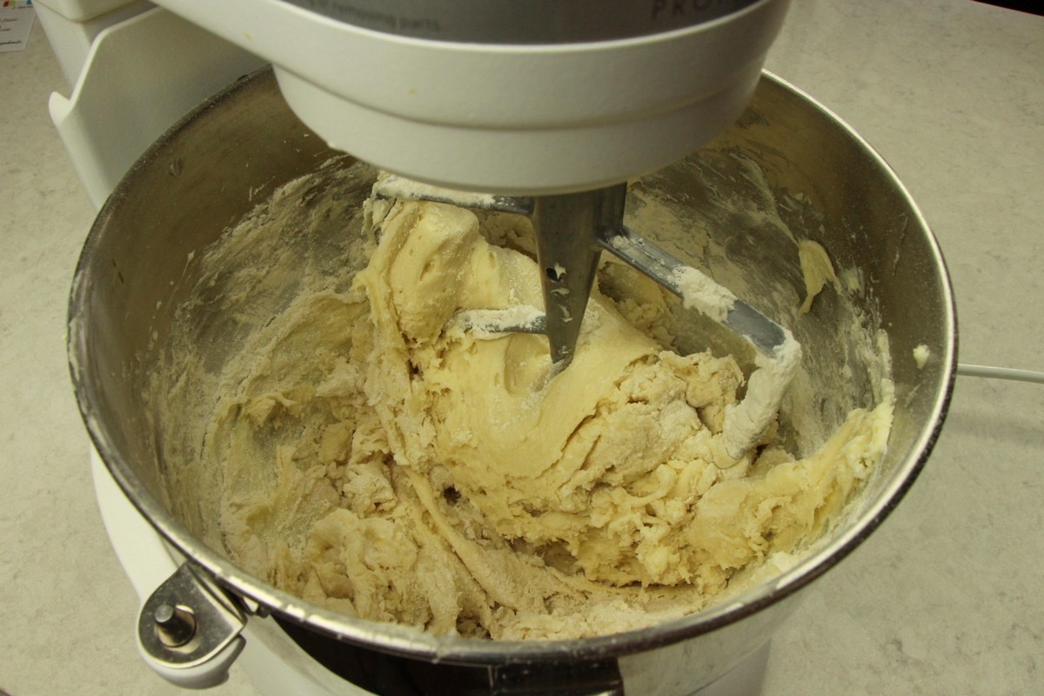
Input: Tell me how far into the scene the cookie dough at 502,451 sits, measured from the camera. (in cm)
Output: 30.3 cm
